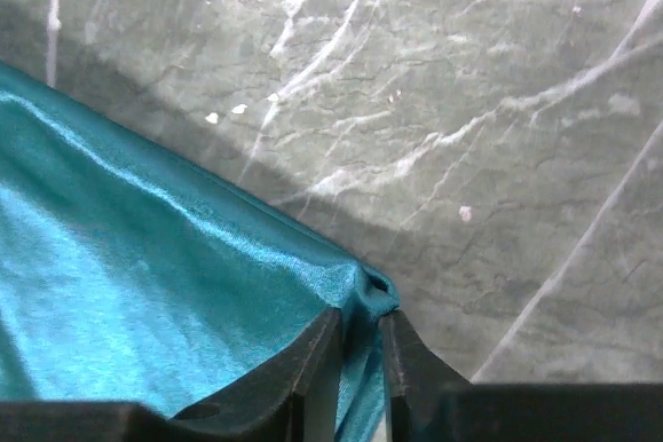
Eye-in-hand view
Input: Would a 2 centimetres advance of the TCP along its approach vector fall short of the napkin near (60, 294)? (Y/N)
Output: Y
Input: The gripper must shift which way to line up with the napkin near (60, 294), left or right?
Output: Left
